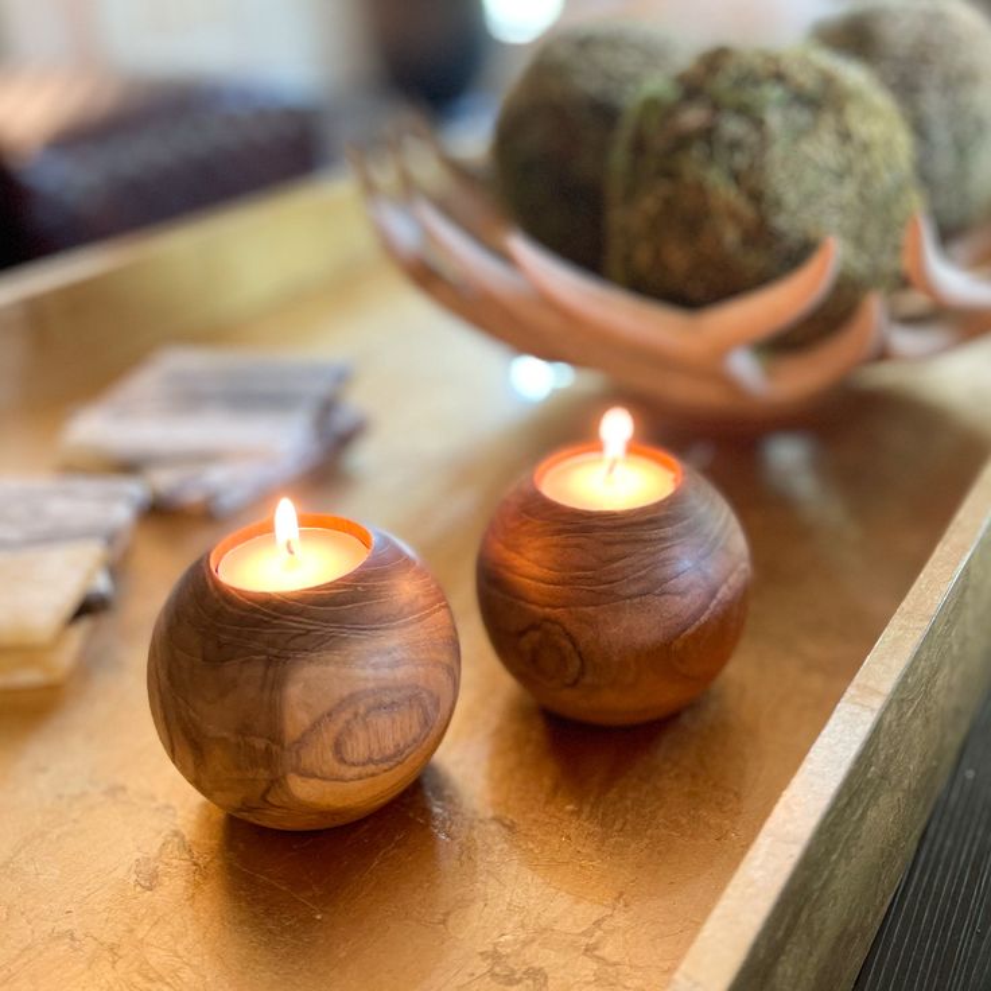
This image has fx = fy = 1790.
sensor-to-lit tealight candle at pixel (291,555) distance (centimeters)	46.9
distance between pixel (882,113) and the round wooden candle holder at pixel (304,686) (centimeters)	31.8
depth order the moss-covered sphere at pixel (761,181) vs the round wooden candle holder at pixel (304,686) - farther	moss-covered sphere
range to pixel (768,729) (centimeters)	51.2
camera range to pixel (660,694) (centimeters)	48.9
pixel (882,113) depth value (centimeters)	62.5
